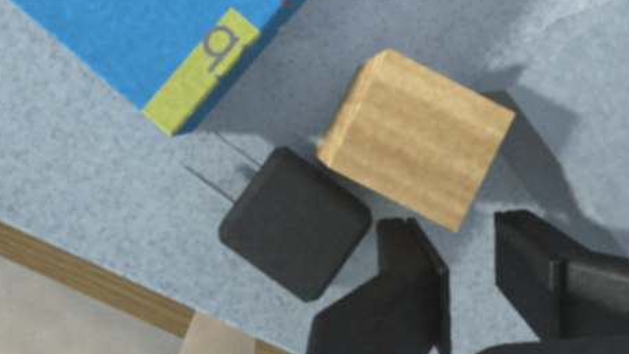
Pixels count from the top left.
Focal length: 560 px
Along the approach direction, how far is the point at (328, 181) past the fingertips? Roughly is fine. Spell it out.
One centimetre

What tool-frame translation puts the tip on the block at pixel (413, 137)? Roughly is fine. Spell it out.
Left: two centimetres, up: three centimetres, back: two centimetres

gripper-frame offset to the plug at pixel (290, 222)? Roughly is fine. Spell it out.
Left: four centimetres, up: one centimetre, forward: one centimetre

In order to align with the point at (328, 181), should the arm translate left or right?
Left

In the wrist-mounted camera's frame, is an up or a down shift needed to point at the point at (328, 181)?
Up

